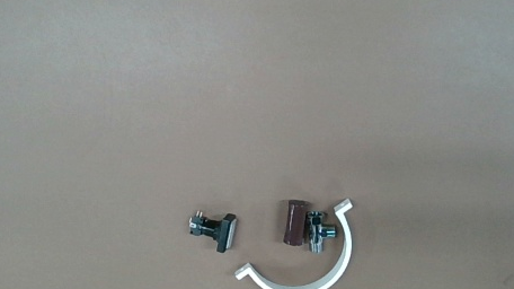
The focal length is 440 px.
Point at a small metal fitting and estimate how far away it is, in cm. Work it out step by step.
Pixel: (221, 230)
Opposite edges: (189, 230), (233, 233)
Size in the image = √((233 - 189)² + (233 - 230)²) = 44 px
Real size ≈ 6.5 cm
Distance = focal length · real size / size in the image = 440 · 6.5 / 44 = 65.0 cm
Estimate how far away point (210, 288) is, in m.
0.67
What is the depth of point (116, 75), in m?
0.62
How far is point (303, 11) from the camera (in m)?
0.59
